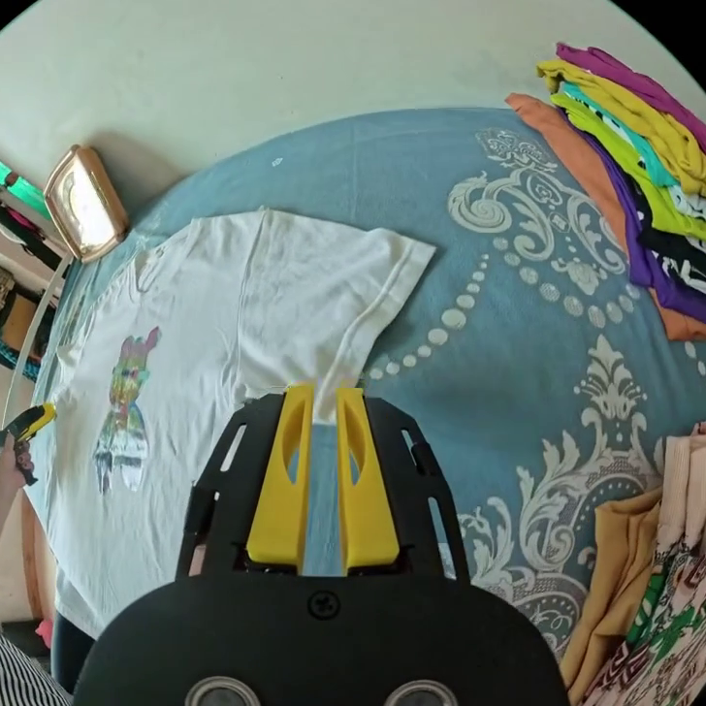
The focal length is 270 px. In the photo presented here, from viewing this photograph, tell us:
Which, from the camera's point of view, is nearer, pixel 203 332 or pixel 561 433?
pixel 561 433

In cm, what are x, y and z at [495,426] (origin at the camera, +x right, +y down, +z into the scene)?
(10.7, 5.1, 18.3)

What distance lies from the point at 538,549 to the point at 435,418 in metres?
0.128

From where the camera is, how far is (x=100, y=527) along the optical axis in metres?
0.238

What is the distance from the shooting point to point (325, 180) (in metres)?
0.363

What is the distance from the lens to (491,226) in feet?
0.843

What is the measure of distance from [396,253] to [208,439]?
27.0 centimetres

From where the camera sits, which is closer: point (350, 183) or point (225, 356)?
point (225, 356)

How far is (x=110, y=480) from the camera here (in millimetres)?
267

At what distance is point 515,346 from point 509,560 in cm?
16.2

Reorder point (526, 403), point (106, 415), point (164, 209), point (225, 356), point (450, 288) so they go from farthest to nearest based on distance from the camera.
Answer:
point (164, 209) → point (106, 415) → point (225, 356) → point (450, 288) → point (526, 403)

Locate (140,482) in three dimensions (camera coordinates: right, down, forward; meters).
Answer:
(-0.270, 0.156, 0.249)

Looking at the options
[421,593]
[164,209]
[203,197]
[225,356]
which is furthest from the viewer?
[164,209]

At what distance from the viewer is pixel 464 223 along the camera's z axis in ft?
0.878

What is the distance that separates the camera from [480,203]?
0.899ft

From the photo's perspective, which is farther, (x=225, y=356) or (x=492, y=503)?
(x=225, y=356)

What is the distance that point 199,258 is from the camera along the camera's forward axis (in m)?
0.379

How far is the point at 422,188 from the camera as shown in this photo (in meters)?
0.305

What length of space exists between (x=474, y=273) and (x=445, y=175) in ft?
0.554

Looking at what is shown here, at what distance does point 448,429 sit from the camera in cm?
19.2

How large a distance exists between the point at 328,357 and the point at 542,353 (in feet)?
0.604

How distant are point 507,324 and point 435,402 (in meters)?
0.093

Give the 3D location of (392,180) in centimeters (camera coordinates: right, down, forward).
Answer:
(5.5, -22.8, 32.5)
